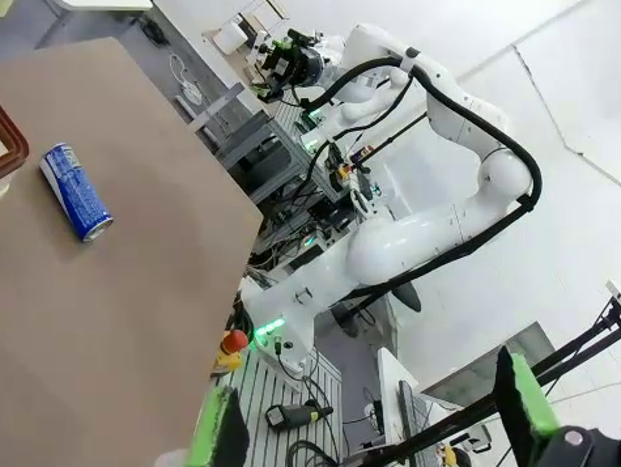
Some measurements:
What's nearer the camera in this picture, point (463,272) or the can at (75,192)? the can at (75,192)
Determine the distance from point (463,272) to the can at (75,192). No need to be exact. 4.0 m
what depth is point (84,301) at
No need to be exact. 0.5 m
Estimate the real-world distance between point (191,84) and point (178,374). No need to be exact. 3.6 m
